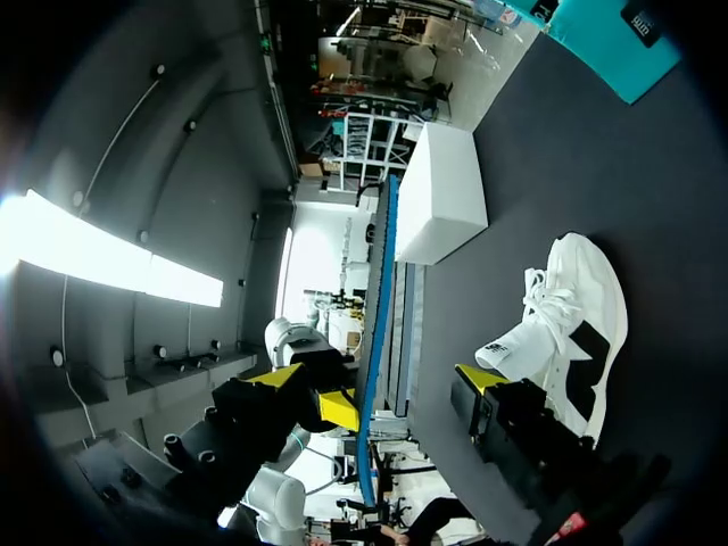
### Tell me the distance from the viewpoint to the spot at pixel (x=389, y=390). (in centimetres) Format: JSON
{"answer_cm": 138.6}

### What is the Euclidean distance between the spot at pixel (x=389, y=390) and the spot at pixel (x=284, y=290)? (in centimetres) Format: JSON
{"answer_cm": 385.0}

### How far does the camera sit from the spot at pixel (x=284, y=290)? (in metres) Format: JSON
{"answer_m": 4.634}

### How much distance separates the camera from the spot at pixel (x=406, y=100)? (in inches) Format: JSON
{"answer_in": 105.3}

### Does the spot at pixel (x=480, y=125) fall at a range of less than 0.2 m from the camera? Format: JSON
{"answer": false}

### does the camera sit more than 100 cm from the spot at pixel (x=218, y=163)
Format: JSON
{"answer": true}

